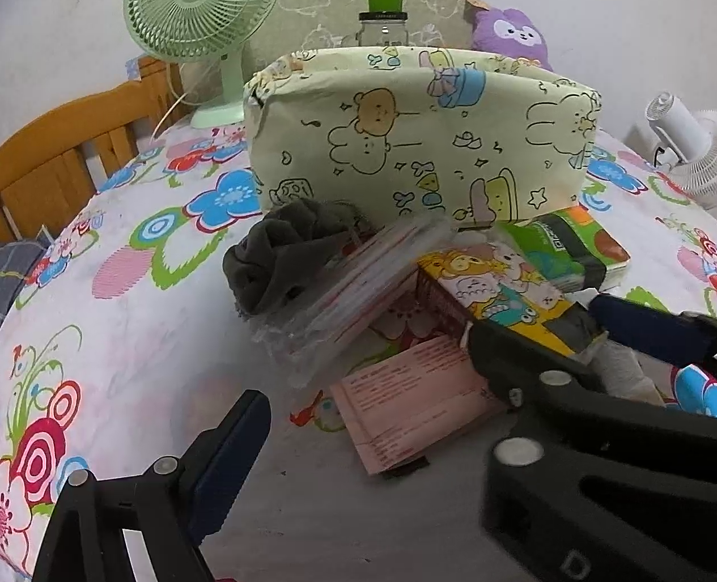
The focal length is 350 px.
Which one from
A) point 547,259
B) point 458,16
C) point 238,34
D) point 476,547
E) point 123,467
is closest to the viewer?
point 476,547

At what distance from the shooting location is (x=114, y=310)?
0.584ft

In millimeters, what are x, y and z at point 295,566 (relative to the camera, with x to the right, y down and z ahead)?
(-24, 89, 86)

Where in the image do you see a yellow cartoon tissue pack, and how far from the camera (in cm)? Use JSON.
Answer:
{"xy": [503, 293], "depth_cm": 12.3}

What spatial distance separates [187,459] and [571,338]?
0.414 feet

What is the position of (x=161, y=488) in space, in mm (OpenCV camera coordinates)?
(-46, 44, 60)

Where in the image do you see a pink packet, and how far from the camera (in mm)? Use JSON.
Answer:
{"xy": [412, 406], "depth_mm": 118}

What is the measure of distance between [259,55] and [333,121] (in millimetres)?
539

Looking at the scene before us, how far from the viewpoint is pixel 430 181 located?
176 mm

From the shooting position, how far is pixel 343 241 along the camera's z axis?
0.483ft

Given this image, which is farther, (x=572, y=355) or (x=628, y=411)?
(x=572, y=355)

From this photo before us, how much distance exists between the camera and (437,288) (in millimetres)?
134

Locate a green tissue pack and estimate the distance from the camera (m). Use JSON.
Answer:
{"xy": [571, 247], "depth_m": 0.152}

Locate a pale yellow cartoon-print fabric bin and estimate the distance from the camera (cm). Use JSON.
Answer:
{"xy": [424, 140], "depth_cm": 15.9}

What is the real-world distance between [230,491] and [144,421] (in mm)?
80

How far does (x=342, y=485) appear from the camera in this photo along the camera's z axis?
0.351ft

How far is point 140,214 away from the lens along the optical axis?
26.1 centimetres

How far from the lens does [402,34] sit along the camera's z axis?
1.332 ft

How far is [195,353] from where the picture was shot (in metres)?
0.15

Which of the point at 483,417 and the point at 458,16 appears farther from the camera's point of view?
the point at 458,16

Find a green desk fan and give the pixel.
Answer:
[202, 9]

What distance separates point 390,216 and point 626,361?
14.1cm
